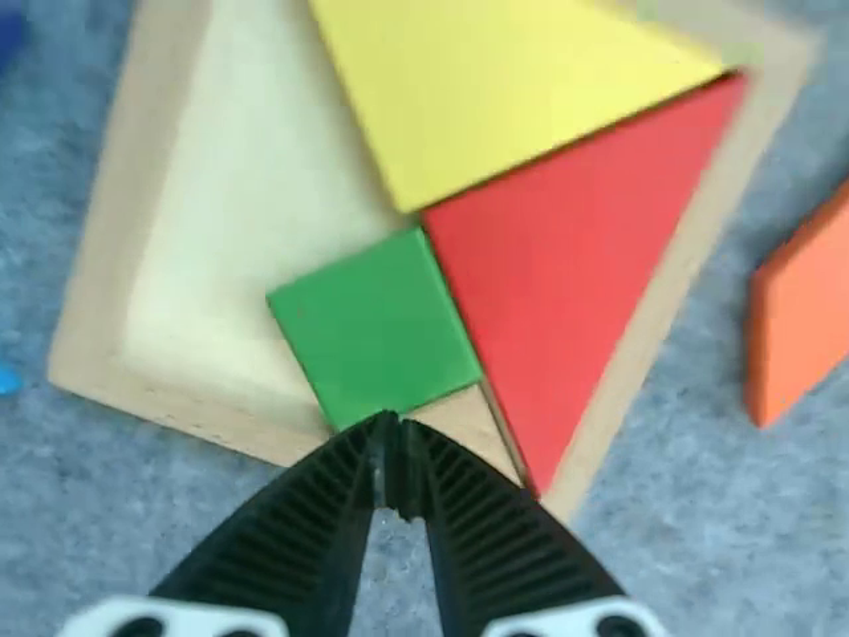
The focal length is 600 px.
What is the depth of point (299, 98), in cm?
12.1
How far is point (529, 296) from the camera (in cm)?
12.5
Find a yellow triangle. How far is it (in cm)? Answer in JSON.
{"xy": [504, 93], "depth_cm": 11.6}
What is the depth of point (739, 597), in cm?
15.5
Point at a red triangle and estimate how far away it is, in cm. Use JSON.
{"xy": [572, 279], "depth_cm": 12.5}
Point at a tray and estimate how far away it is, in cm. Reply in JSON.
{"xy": [106, 266], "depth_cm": 12.6}
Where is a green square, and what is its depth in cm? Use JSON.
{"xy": [380, 327], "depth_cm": 12.6}
